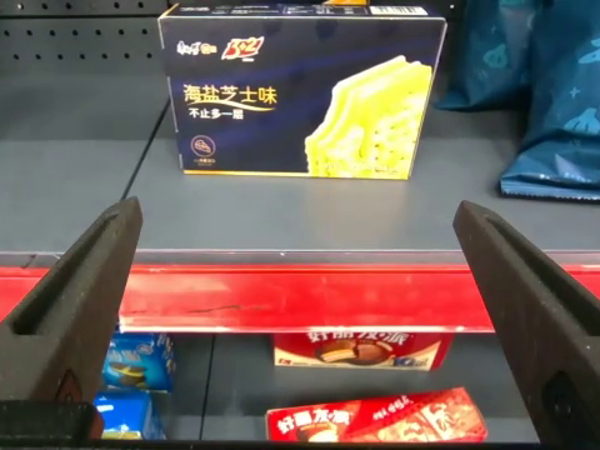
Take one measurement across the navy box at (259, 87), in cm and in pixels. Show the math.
Actual size ≈ 18.4 cm
Endpoints: (167, 85), (431, 92)
Apparent size = √((431 - 167)² + (92 - 85)²) = 264 px
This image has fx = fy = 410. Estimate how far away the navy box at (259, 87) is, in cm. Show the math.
Depth = focal length · actual size / apparent size = 410 · 18.4 / 264 = 28.6 cm
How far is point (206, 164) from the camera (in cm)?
31.7
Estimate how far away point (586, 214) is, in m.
0.277
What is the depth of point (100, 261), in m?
0.096
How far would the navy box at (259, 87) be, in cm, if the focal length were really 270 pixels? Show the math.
Depth = focal length · actual size / apparent size = 270 · 18.4 / 264 = 18.8 cm
